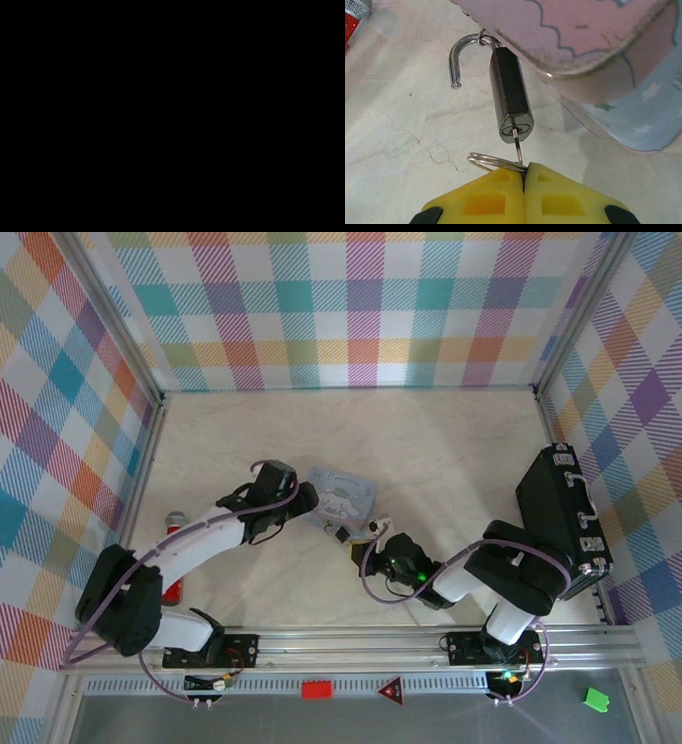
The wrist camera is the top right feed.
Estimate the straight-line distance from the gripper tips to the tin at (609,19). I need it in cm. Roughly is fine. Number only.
6
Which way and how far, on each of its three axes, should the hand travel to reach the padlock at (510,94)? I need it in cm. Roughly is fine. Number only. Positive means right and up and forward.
-1, 2, 2
